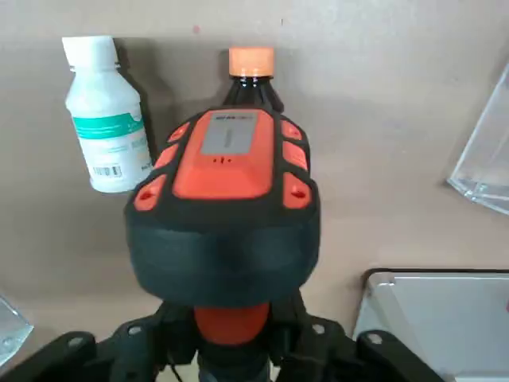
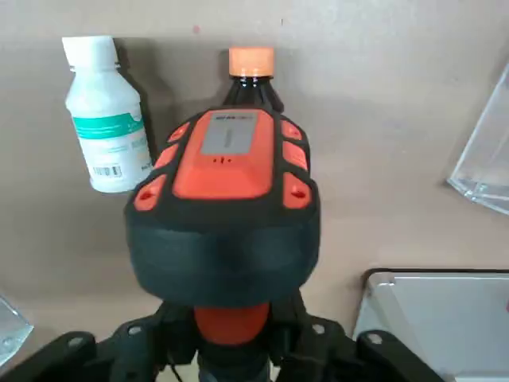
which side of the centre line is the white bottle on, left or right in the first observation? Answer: left
